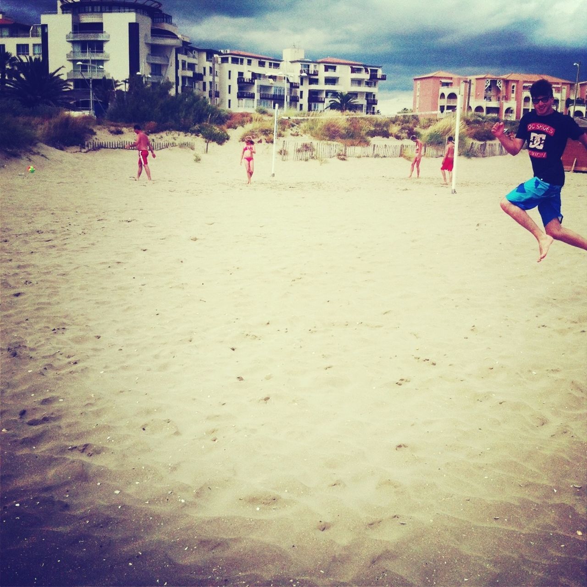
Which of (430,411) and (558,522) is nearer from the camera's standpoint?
(558,522)

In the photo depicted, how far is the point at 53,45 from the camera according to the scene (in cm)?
6144

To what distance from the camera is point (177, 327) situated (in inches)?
254

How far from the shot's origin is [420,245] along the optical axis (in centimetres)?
1036

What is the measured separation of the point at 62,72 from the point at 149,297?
210 feet

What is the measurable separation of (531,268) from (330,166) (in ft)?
61.3

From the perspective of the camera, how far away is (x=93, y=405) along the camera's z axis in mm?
4711

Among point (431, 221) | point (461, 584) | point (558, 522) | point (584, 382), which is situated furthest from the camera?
point (431, 221)

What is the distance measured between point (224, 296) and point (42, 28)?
219 feet

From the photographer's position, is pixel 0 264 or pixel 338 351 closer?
pixel 338 351

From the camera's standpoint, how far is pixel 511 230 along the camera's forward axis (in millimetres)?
11805

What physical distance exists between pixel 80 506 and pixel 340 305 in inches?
174

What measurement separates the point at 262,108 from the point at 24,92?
2193cm

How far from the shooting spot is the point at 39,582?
2879 mm

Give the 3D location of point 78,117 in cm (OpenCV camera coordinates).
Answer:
(-1164, -955, 2989)

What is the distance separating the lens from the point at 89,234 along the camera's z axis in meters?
10.6

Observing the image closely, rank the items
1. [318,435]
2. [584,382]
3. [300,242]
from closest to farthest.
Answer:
[318,435] < [584,382] < [300,242]

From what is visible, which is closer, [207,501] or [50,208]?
[207,501]

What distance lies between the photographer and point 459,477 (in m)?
3.94

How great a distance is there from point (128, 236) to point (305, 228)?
362 centimetres

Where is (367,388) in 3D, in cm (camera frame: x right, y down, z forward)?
(69, 89, 518)

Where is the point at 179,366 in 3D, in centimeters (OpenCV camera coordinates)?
(-114, 73, 550)

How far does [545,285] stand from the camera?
8.30 metres
